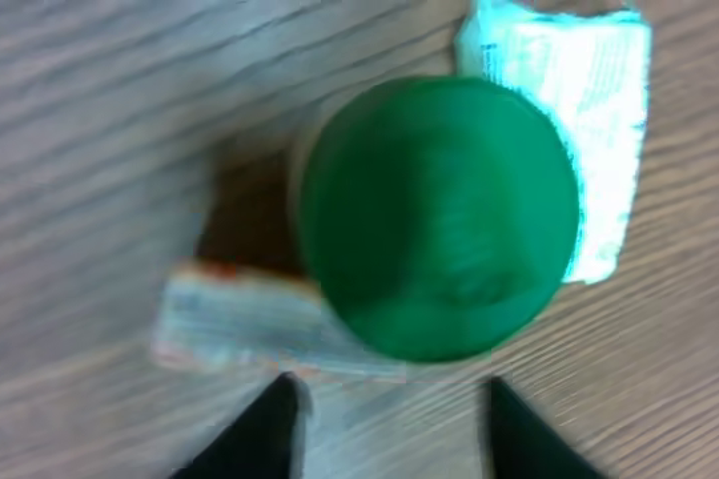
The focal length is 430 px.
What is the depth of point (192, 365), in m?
0.173
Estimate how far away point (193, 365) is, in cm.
17.3
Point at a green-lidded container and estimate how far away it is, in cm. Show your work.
Pixel: (440, 210)
Edges: (437, 77), (437, 361)
Size in pixels = 361 − 77 = 284 px
Real size ≈ 6.4 cm
Depth = focal length × real size ÷ size in pixels = 430 × 6.4 ÷ 284 = 9.7 cm
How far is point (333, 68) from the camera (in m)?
0.158
